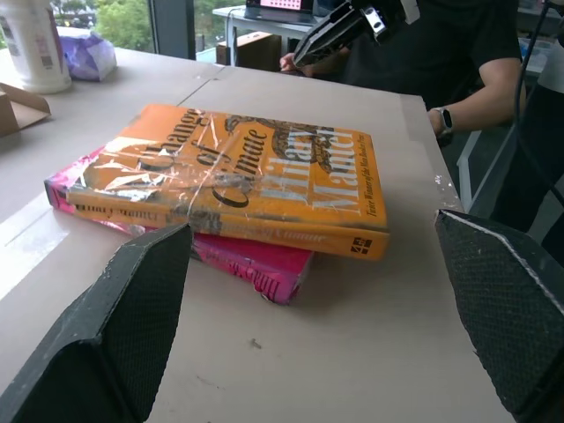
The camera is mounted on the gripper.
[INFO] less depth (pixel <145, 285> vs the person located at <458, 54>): Pixel <145, 285>.
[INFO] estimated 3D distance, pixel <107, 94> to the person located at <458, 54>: 76.5 centimetres.
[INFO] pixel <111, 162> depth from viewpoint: 26.4 centimetres.
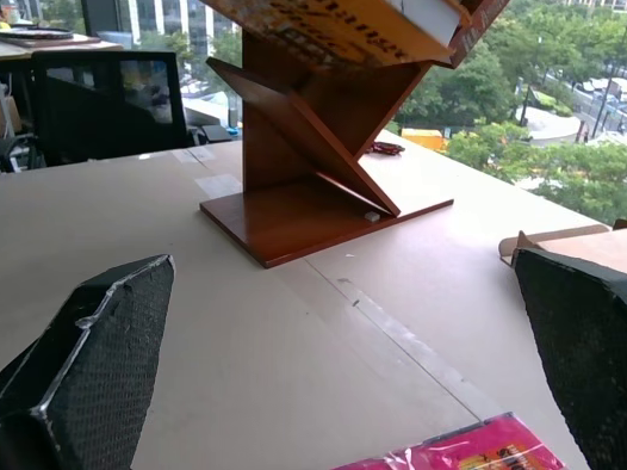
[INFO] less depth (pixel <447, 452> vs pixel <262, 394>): Pixel <447, 452>.
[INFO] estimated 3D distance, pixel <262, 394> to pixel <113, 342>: 26.2 centimetres.
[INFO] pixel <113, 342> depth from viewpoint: 7.2 centimetres.
